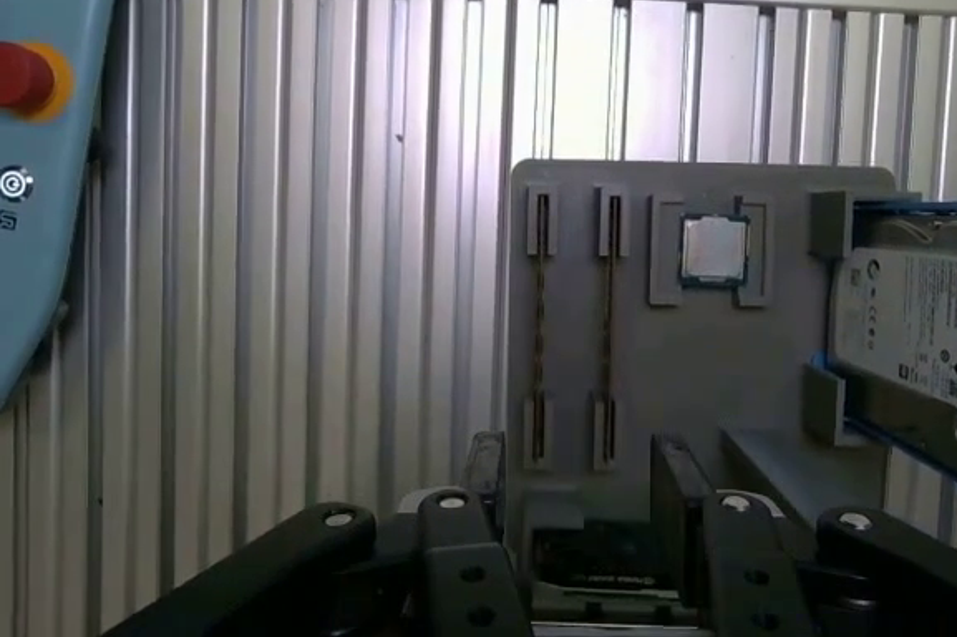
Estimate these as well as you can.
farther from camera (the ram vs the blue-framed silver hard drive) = the ram
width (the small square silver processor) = 3.3 cm
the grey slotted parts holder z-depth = 35.2 cm
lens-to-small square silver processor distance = 33.7 cm
